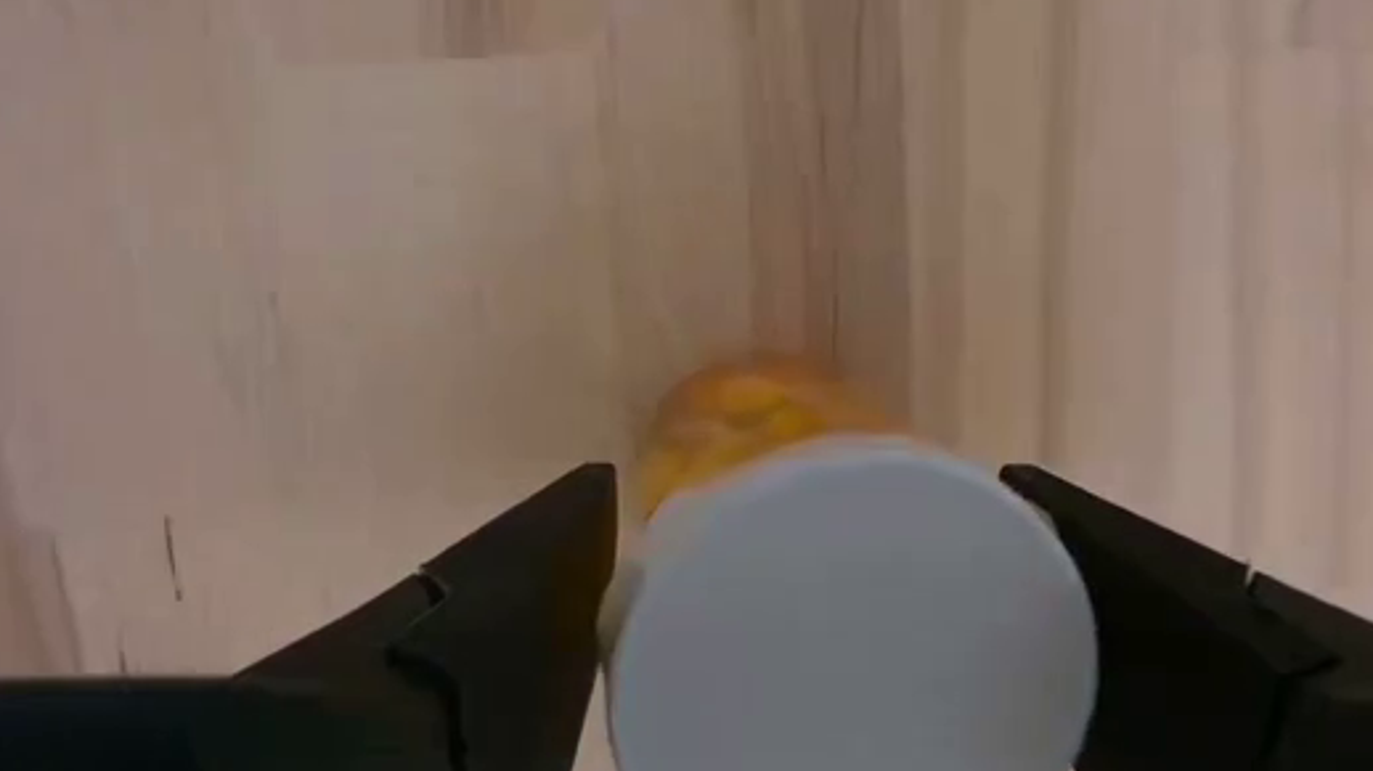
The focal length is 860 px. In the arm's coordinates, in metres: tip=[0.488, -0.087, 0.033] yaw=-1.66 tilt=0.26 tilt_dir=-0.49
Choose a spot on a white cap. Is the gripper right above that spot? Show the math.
White cap: at (841, 623)
Where the gripper would land: (820, 497)
Error right in the picture ≈ -0.005 m, after correcting for the viewing angle (in raw pixels, the point is right of the landing spot)
Error up in the picture ≈ -0.001 m
Picture right, in the arm's axes = (cos(yaw), sin(yaw)) = (cos(-1.66), sin(-1.66)) = (-0.089, -0.996)
Picture up, in the arm's axes = (-sin(yaw), cos(yaw)) = (0.996, -0.089)
Move = error right × picture right + error up × picture up = -0.005 × (-0.089, -0.996) + (-0.001) × (0.996, -0.089) = (-0.001, 0.005) m
Target = tip + move = (0.488, -0.087) + (-0.001, 0.005) = (0.487, -0.082) m
Distance to move = √((-0.001)² + 0.005²) = 0.005 m
Lined up (within 0.02 m)? 0.005 < 0.02, so yes
